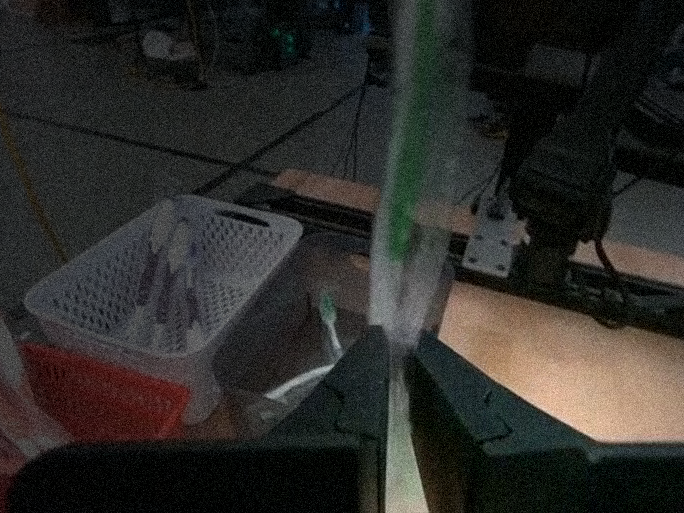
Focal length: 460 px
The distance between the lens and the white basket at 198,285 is 0.4 meters.
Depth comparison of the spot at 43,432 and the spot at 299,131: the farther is the spot at 299,131.
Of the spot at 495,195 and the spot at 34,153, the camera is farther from the spot at 34,153.
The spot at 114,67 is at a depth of 4.3 meters.
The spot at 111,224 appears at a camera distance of 2.1 meters.
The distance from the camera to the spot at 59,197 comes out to 2.3 meters.
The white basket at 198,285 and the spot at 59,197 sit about 2.2 meters from each other.
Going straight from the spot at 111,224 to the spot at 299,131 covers 1.5 meters.
